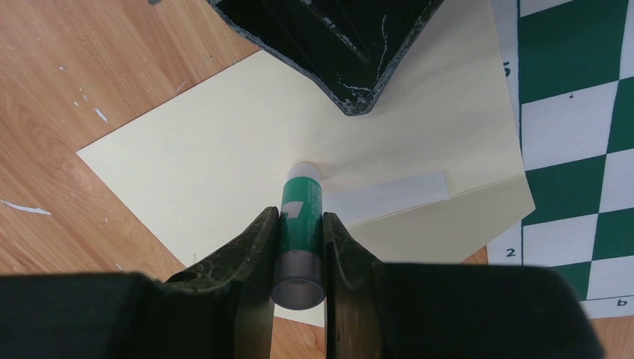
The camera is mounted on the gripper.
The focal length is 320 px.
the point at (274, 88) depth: 15 cm
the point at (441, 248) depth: 18 cm
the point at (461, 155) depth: 16 cm
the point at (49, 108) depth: 17 cm
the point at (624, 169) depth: 15 cm
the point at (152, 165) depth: 18 cm
